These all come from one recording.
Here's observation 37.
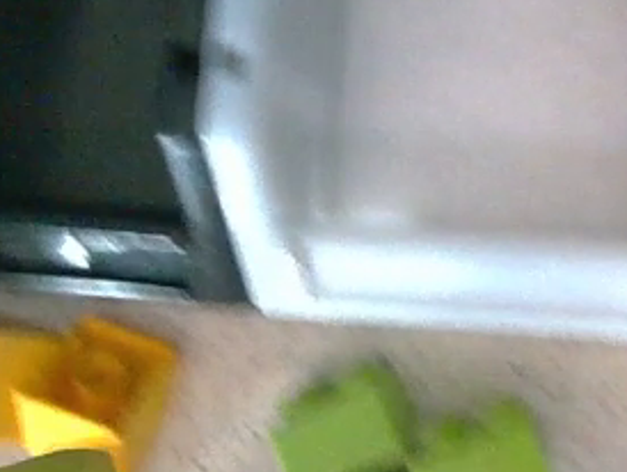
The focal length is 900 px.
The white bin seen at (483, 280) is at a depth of 21.6 cm.
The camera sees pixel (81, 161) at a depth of 28.5 cm.
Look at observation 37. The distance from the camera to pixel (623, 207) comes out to 24.7 cm.
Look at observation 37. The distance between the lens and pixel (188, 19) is 19.6 cm.
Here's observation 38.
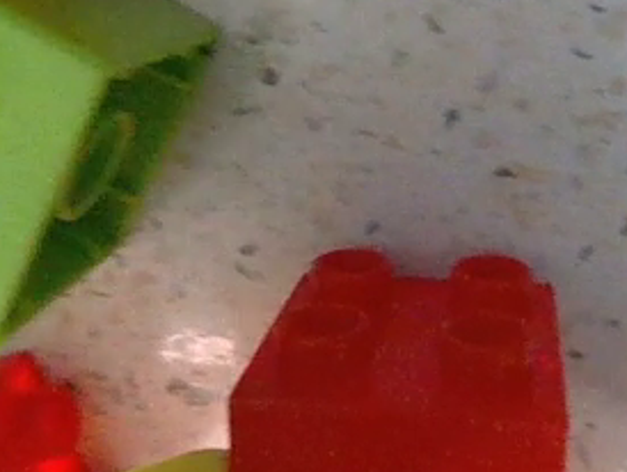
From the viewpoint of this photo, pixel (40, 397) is 12.2 cm away.
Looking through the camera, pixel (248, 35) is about 10.6 cm away.
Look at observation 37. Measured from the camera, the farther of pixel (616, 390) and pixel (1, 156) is pixel (1, 156).
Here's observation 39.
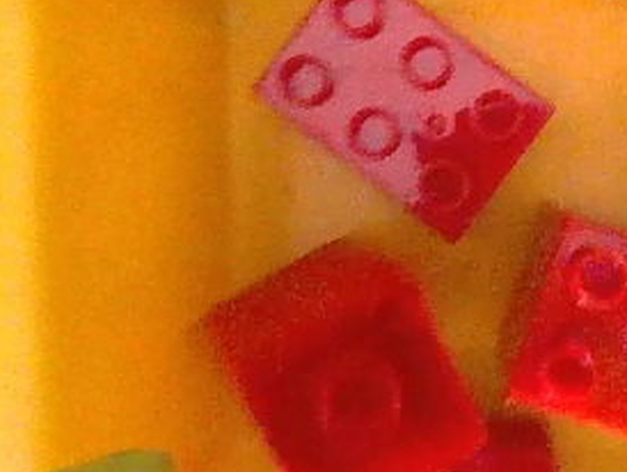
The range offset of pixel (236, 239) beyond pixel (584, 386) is 4.8 cm.
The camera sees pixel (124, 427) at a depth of 14.2 cm.
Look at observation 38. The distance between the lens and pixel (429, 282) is 10.7 cm.
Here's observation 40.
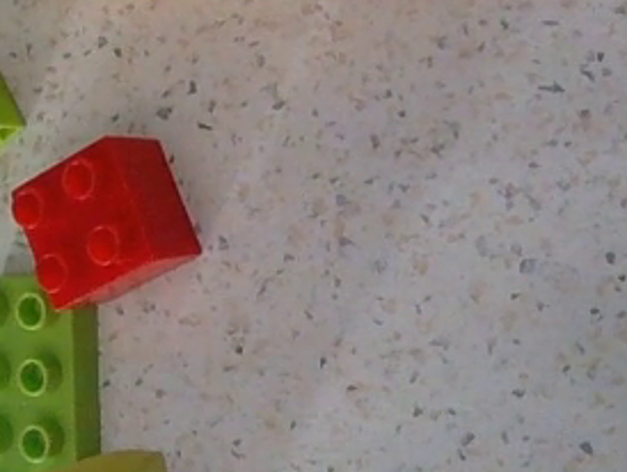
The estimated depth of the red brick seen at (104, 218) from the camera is 21.3 cm.
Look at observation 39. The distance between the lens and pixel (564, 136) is 17.6 cm.
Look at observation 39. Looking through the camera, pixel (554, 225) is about 15.6 cm away.
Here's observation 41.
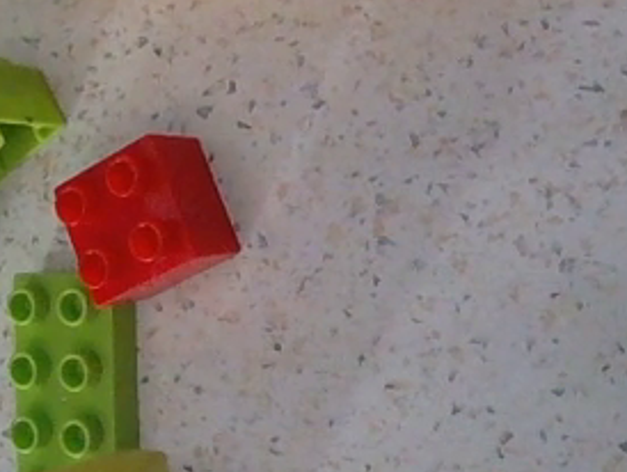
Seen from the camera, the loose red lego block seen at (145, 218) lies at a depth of 21.4 cm.
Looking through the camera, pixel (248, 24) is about 22.3 cm away.
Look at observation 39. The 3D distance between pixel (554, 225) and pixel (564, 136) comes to 2.9 cm.
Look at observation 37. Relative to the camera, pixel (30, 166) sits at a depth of 29.0 cm.
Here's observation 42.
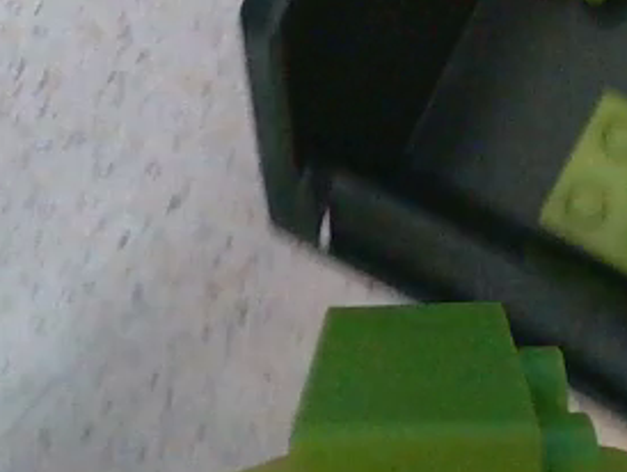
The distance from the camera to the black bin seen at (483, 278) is 17.4 cm.
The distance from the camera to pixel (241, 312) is 24.5 cm.
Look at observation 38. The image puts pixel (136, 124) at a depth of 10.1 cm.
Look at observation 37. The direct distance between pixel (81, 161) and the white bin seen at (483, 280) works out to 13.6 cm.
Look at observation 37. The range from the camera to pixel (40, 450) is 26.9 cm.
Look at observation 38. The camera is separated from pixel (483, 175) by 10.5 cm.
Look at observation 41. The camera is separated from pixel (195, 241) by 21.2 cm.
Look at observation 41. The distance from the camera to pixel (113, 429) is 23.4 cm.
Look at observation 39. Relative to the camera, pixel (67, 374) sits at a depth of 12.7 cm.
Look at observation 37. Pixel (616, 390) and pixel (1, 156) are 19.9 cm apart.
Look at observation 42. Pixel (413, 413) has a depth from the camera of 7.0 cm.
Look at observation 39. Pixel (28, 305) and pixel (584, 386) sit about 8.3 cm from each other.
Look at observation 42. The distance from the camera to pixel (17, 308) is 27.5 cm.
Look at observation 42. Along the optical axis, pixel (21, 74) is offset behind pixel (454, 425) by 21.2 cm.
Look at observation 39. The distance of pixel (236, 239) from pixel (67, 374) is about 6.8 cm.
